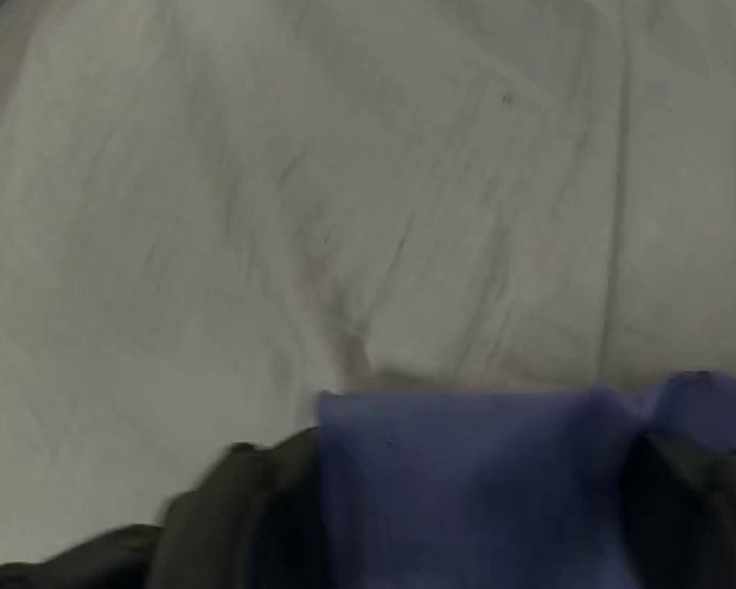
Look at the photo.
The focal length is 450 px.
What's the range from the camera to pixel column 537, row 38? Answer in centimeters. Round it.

13 centimeters

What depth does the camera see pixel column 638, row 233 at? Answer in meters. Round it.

0.11 meters

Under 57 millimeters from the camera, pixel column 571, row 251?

no

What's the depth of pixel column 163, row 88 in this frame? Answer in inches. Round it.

7 inches

